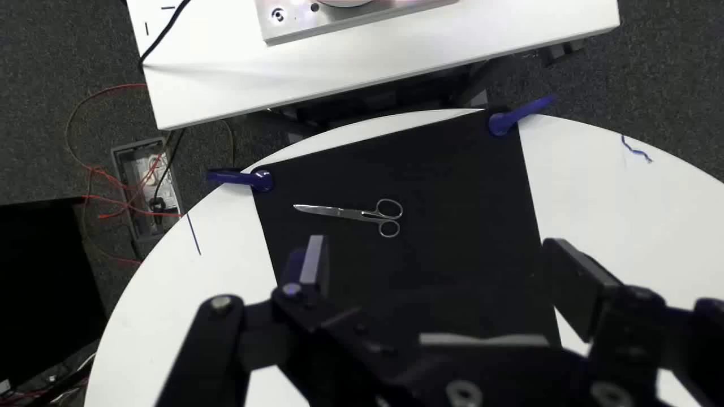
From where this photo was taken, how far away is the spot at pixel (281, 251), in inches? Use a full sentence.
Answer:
Relative to the camera, the spot at pixel (281, 251) sits at a depth of 22.0 in.
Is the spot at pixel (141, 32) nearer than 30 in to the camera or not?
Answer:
Yes.
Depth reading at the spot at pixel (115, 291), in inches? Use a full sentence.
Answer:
The range from the camera to the spot at pixel (115, 291) is 58.1 in.
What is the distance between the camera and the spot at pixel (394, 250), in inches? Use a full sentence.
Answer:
The distance from the camera to the spot at pixel (394, 250) is 21.4 in.
